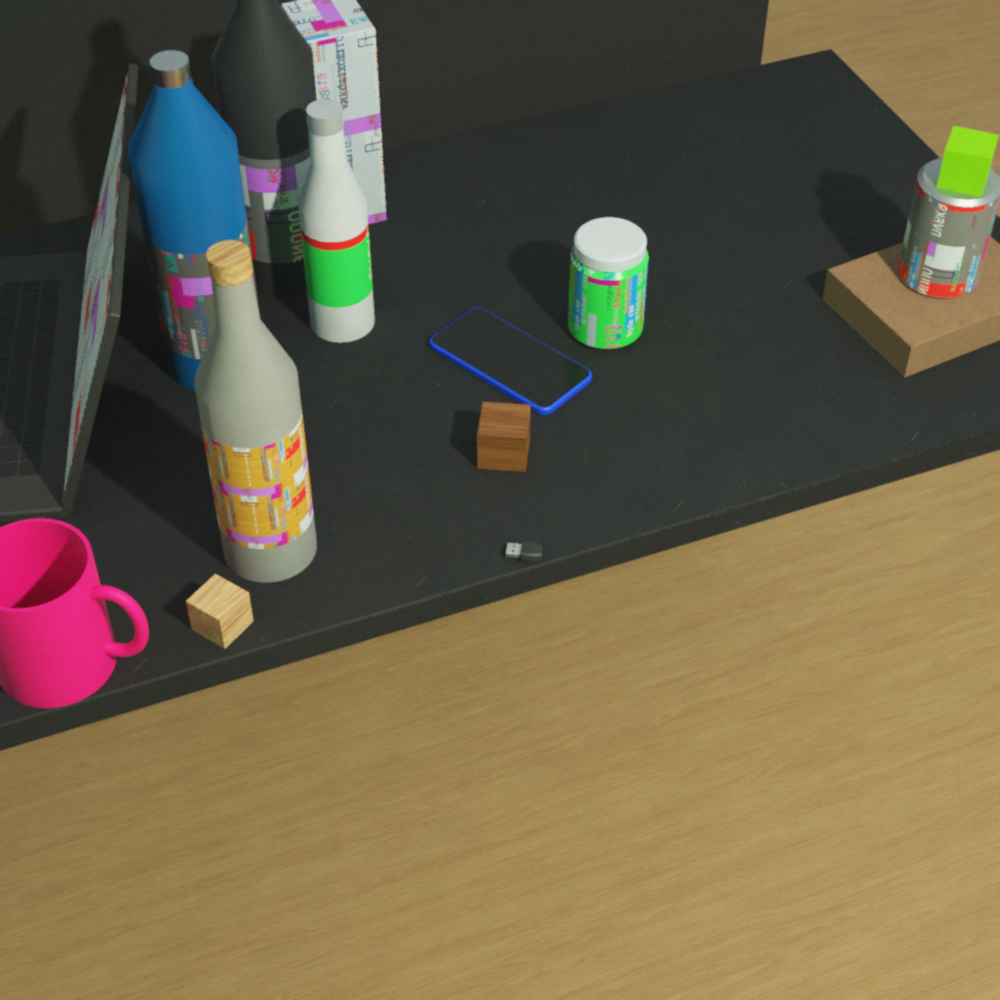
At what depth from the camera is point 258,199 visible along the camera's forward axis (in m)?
1.536

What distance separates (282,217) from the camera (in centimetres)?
154.9

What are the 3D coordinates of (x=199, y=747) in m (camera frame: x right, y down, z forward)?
(-0.406, 0.335, 2.294)

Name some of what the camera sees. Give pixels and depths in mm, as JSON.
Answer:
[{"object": "can", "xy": [947, 235], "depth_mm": 1500}, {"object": "mug", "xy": [64, 629], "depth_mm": 1223}]

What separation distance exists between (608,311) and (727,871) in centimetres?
92.5

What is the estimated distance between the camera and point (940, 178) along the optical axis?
1481 millimetres

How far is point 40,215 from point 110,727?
76.5 centimetres

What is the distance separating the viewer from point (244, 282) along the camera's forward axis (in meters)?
1.179

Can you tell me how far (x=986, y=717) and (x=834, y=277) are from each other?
972mm

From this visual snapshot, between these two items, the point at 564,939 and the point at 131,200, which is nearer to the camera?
the point at 131,200

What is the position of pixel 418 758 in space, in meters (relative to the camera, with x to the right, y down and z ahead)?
(-0.110, 0.348, 2.281)

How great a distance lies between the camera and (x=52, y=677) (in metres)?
1.251

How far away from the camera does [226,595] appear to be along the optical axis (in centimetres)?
130.8

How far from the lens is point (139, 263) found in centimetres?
165.0

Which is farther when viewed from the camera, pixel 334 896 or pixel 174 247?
pixel 334 896

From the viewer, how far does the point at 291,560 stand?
1.354 m

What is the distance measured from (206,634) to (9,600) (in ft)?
0.495

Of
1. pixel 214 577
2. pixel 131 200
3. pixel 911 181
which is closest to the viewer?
pixel 214 577
